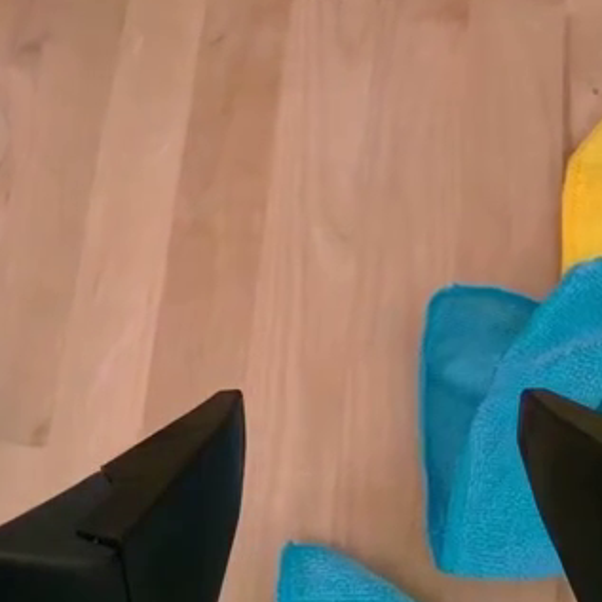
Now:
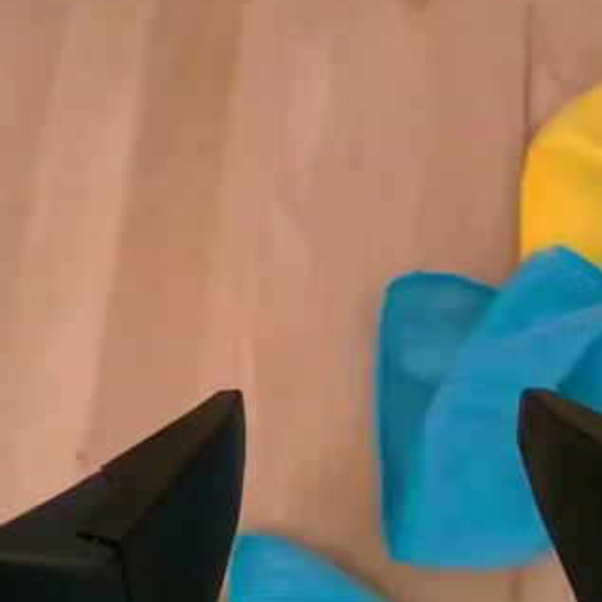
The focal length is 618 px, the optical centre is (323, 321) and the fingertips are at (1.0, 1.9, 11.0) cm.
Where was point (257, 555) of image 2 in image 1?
[303, 564]
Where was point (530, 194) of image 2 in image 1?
[572, 206]
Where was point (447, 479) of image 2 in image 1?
[490, 489]
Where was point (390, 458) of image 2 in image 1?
[434, 469]
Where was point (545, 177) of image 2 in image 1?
[587, 189]
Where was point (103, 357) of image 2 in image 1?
[153, 370]
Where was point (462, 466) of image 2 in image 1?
[505, 476]
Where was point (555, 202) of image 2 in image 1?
[597, 214]
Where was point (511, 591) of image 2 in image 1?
out of view
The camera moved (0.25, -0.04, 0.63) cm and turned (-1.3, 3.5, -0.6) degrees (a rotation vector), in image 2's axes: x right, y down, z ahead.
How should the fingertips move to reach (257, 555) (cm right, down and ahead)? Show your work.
In image 1: (303, 564)
Lens distortion: small
Corrected for the turn = (303, 564) rotated by (1.3, -3.5, 0.6) degrees = (263, 548)
Shift in y = 548 − 555 = -7 px, too small to triangulate
Estimated depth ≈ 24.1 cm
Right of the camera = (x − centre x) × depth ÷ focal length = (257 − 323) × 24.1 ÷ 618 = -2.6 cm
Down from the camera = (y − centre y) × depth ÷ focal length = (555 − 321) × 24.1 ÷ 618 = 9.1 cm
From the fingertips = (right, down, depth) − fingertips = (-2.6, 9.1, 24.1) − (1.0, 1.9, 11.0) = (-3.6, 7.2, 13.1) cm
Between the fingers? no
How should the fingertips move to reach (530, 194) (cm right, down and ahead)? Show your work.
In image 1: (572, 206)
Lens distortion: small
Corrected for the turn = (572, 206) rotated by (1.3, -3.5, 0.6) degrees = (531, 197)
Shift in y = 197 − 194 = 3 px, too small to triangulate
Estimated depth ≈ 27.1 cm
Right of the camera = (x − centre x) × depth ÷ focal length = (530 − 323) × 27.1 ÷ 618 = 9.1 cm
Down from the camera = (y − centre y) × depth ÷ focal length = (194 − 321) × 27.1 ÷ 618 = -5.6 cm
From the fingertips = (right, down, depth) − fingertips = (9.1, -5.6, 27.1) − (1.0, 1.9, 11.0) = (8.1, -7.5, 16.1) cm
Between the fingers? no
